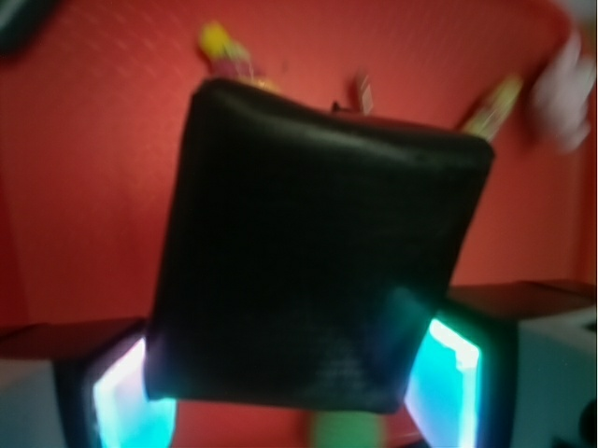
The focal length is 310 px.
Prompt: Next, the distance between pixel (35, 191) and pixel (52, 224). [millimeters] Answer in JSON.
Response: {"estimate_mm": 16}

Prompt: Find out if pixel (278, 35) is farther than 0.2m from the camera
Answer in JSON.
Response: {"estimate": false}

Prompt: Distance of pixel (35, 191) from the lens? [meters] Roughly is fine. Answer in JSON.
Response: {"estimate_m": 0.13}

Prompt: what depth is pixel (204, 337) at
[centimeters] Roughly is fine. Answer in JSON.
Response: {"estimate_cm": 6}

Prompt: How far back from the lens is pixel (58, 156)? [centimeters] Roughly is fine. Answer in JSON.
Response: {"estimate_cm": 13}

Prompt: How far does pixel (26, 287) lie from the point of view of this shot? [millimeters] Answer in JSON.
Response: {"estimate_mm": 132}

